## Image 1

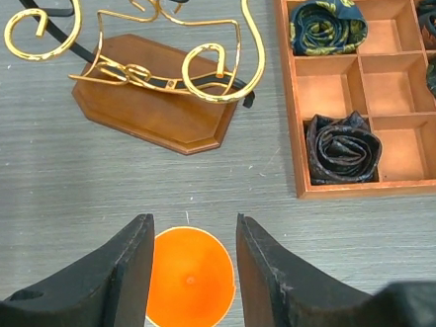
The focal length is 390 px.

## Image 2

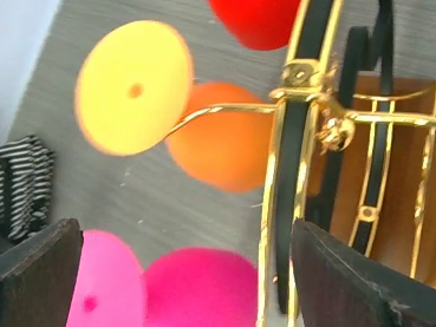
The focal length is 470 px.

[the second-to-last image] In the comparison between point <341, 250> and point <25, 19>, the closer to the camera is point <341, 250>.
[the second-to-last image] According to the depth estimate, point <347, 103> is 21 inches from the camera.
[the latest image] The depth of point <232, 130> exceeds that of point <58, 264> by 7 inches.
